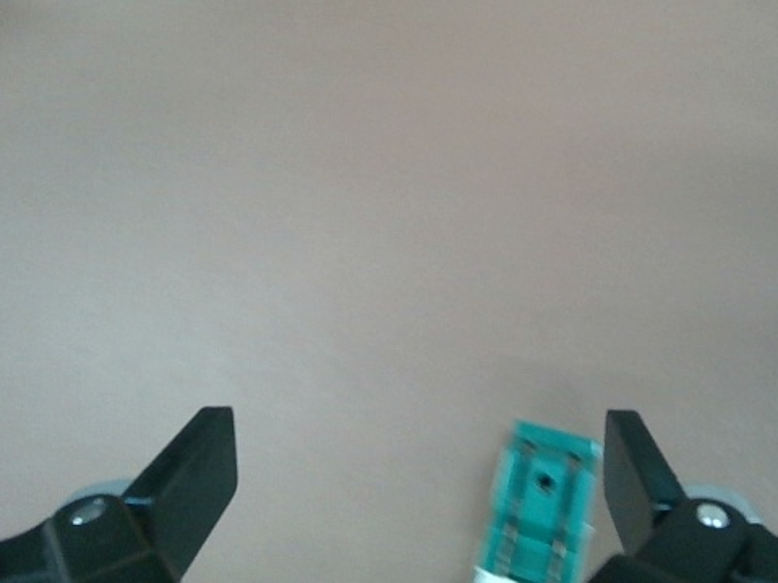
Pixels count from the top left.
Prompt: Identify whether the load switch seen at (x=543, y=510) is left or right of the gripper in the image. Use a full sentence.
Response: The lateral correction needed for the load switch seen at (x=543, y=510) is to the right.

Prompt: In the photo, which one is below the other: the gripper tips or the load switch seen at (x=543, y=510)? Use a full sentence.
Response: In the photo, the load switch seen at (x=543, y=510) is below the gripper tips.

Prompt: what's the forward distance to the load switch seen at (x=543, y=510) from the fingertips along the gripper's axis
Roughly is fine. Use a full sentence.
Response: Measured along the approach axis, the fingertips are short of the load switch seen at (x=543, y=510) by 10 centimetres.

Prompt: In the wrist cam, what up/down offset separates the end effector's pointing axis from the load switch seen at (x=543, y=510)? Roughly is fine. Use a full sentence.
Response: Viewed through the wrist-mounted camera, the load switch seen at (x=543, y=510) is displaced vertically from the gripper's boresight by 8 centimetres down.

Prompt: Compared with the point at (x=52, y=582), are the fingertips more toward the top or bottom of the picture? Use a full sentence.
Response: The fingertips are closer to the top edge than the point at (x=52, y=582).

